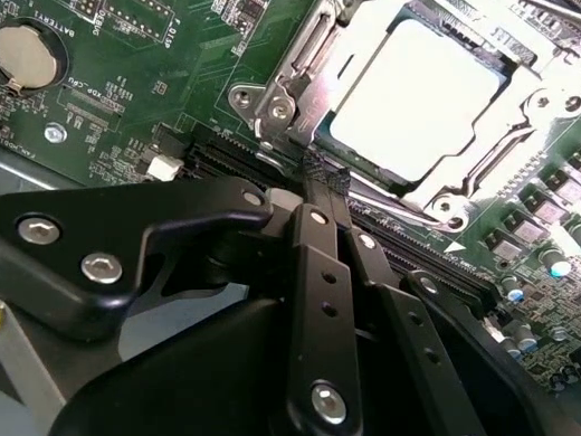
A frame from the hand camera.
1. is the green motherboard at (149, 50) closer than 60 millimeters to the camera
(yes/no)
No
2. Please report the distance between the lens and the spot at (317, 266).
94 millimeters
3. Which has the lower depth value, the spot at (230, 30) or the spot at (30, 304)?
The spot at (30, 304)
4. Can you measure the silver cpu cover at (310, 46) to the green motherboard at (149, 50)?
52 millimeters
